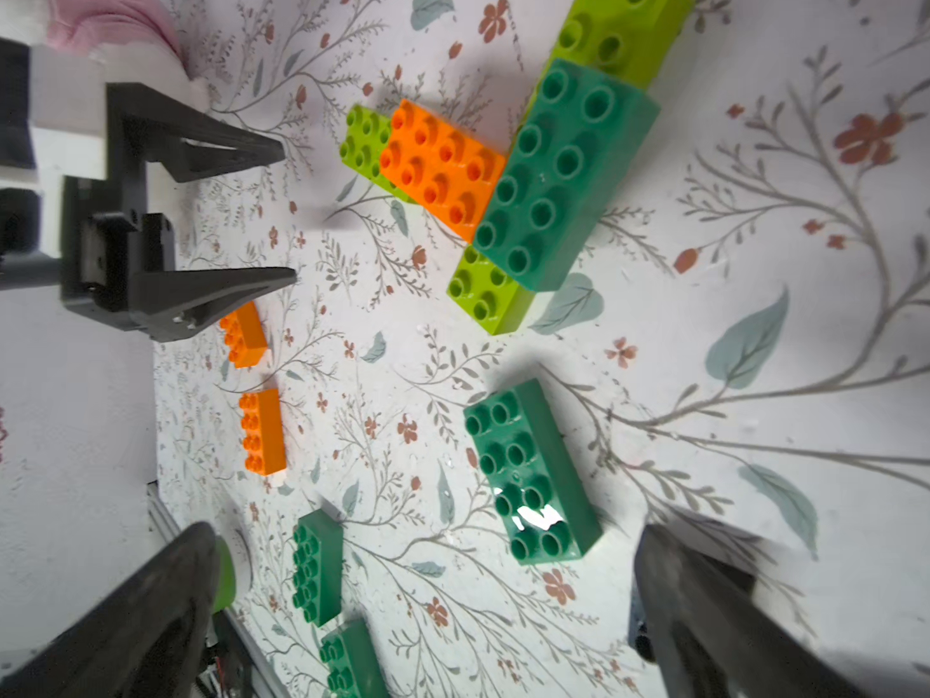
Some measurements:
How wide is the loose dark green brick, for grasping purposes? Report lengths in centimeters.
around 3.5 centimetres
From where this photo was taken, how far away is the loose dark green brick? Report lengths in centimeters.
around 17.2 centimetres
